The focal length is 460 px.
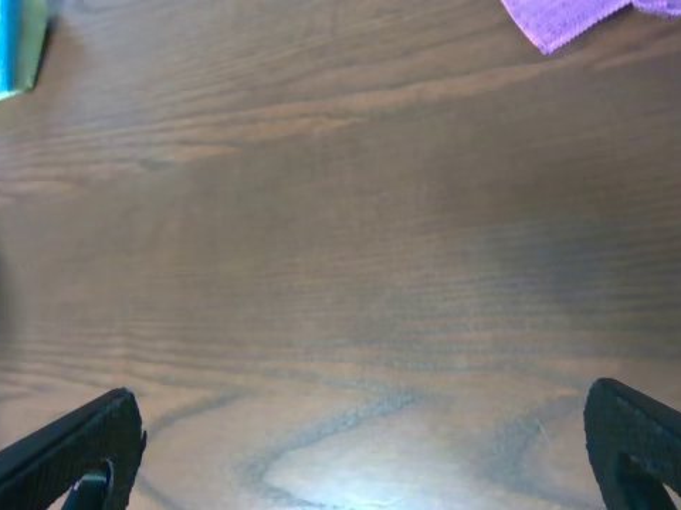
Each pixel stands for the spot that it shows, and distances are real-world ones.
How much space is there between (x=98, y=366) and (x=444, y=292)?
260 millimetres

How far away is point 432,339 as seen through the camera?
25.0cm

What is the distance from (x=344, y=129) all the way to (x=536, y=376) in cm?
19.8

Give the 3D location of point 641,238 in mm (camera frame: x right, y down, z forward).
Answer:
(149, -8, 223)

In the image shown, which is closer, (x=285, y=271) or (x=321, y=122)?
(x=285, y=271)

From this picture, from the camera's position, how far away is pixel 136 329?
339 millimetres

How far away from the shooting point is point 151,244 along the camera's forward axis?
360 millimetres

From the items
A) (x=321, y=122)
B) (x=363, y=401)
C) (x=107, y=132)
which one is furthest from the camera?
(x=107, y=132)

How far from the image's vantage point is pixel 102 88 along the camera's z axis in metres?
0.452

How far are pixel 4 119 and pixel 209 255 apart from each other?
36.0cm

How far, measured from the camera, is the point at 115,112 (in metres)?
0.431

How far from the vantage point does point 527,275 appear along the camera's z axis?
240 millimetres

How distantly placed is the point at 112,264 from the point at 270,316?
6.25 inches

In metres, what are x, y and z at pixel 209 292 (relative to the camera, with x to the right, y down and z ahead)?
(-0.091, 0.026, 0.322)

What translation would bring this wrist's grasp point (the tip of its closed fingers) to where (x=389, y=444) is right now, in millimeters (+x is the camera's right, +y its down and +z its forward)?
(24, 66, 148)

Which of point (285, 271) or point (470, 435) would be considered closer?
point (470, 435)

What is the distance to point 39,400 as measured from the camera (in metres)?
0.357

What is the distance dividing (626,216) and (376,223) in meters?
0.135

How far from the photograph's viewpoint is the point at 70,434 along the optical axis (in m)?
0.075

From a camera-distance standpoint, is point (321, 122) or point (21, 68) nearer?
point (321, 122)

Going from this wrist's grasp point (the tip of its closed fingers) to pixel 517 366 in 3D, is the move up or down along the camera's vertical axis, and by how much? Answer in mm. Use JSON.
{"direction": "down", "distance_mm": 22}

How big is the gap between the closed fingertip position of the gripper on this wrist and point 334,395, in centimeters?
17.4

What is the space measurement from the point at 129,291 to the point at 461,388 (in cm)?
25.5

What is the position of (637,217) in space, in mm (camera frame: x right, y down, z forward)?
(150, -19, 226)

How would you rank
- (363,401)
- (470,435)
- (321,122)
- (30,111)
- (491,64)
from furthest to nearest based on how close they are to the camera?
1. (30,111)
2. (321,122)
3. (491,64)
4. (363,401)
5. (470,435)

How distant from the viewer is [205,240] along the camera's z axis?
0.339 meters

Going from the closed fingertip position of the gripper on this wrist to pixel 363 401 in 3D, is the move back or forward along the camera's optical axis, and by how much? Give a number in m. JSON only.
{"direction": "forward", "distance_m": 0.160}
